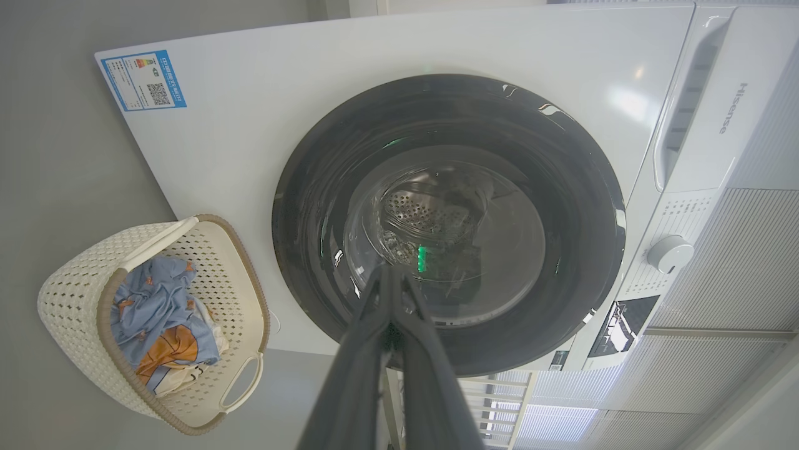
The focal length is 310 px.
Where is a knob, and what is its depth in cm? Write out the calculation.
Position in the image: (670, 253)
Edge pixels: (656, 268), (684, 239)
Size in pixels = sqrt((684 - 656)^2 + (268 - 239)^2) = 40 px
Real size ≈ 5.0 cm
Depth = focal length * real size / size in pixels = 310 * 5.0 / 40 = 38.8 cm
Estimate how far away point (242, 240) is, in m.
0.50
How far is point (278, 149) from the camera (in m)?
0.40
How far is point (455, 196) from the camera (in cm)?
46.2
